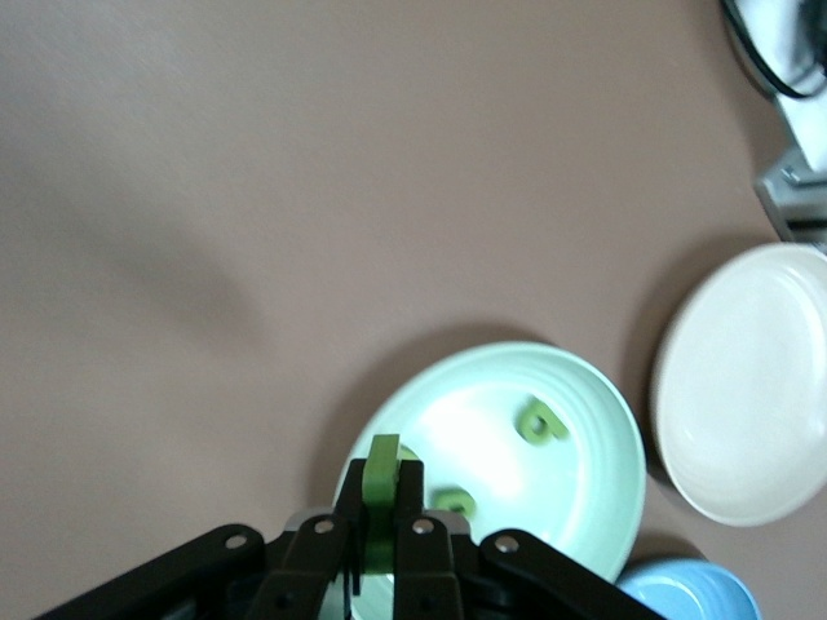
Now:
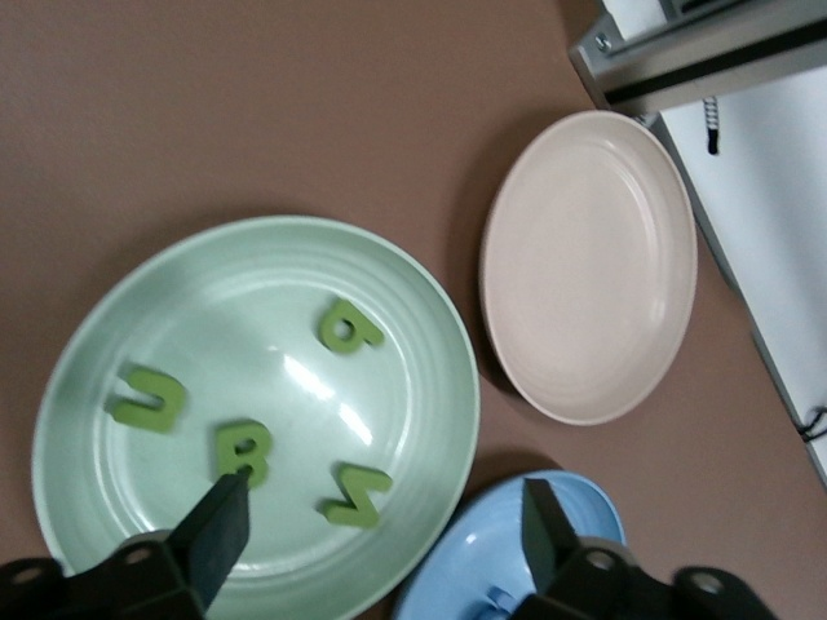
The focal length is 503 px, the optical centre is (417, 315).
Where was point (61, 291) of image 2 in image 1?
[350, 385]
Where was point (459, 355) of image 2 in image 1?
[630, 455]
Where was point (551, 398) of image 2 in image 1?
[704, 495]
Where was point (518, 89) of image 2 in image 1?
[703, 220]
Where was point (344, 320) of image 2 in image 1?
[539, 417]
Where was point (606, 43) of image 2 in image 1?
[793, 175]
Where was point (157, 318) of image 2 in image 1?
[411, 411]
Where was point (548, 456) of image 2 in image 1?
[695, 546]
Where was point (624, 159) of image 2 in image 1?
[800, 280]
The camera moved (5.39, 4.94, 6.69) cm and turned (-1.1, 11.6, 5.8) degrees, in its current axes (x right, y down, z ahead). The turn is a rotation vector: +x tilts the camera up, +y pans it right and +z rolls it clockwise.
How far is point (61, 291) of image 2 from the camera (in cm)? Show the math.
Same point in image 1: (350, 385)
Lens distortion: small
Corrected for the turn = (350, 385) rotated by (1.1, -11.6, -5.8) degrees = (250, 390)
Disparity in x = 250 − 61 = 189 px
Pixels from centre = 250 − 417 = -167 px
Depth = (focal length × move right − pixels from centre × move ahead) ÷ disparity = (503 × 5.39 − (-167) × 6.69) ÷ 189 = (2711.17 − (-1117.23)) ÷ 189 = 3828.4 ÷ 189 = 20.3 cm
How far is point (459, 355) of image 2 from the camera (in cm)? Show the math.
Same point in image 1: (630, 455)
Lens distortion: small
Corrected for the turn = (630, 455) rotated by (1.1, -11.6, -5.8) degrees = (529, 420)
Disparity in x = 529 − 459 = 70 px
Pixels from centre = 529 − 417 = 112 px
Depth = (focal length × move right − pixels from centre × move ahead) ÷ disparity = (503 × 5.39 − 112 × 6.69) ÷ 70 = (2711.17 − 749.28) ÷ 70 = 1961.89 ÷ 70 = 28.0 cm
